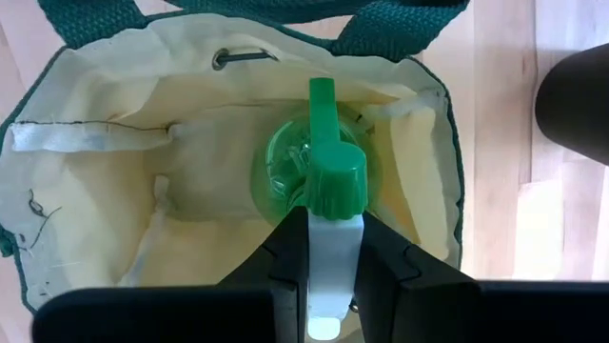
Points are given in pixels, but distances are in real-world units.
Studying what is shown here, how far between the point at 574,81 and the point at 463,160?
0.095 m

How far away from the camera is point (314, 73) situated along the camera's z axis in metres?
0.142

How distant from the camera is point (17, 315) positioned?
27.2 cm

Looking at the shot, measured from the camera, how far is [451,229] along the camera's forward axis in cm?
13.2

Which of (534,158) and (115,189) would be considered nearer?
(115,189)

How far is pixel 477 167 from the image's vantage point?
0.918 ft

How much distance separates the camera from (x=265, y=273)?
0.062 m

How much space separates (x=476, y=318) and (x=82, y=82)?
141 millimetres

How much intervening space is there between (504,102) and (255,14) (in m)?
0.249

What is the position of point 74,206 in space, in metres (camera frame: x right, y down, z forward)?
(-0.102, 0.016, 0.137)

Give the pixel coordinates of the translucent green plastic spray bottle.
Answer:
(311,172)

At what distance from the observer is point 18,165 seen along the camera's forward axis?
0.362 ft

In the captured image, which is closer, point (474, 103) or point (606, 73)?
point (606, 73)

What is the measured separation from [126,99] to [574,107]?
0.978ft

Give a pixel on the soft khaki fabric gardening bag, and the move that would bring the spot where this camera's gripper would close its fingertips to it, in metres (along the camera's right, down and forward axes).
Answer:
[94,181], offset (-0.115, -0.012, 0.046)

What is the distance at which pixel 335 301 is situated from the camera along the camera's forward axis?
0.312 feet

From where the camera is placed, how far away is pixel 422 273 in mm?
63

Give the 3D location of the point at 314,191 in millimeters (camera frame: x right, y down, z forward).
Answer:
(3, 6, 83)
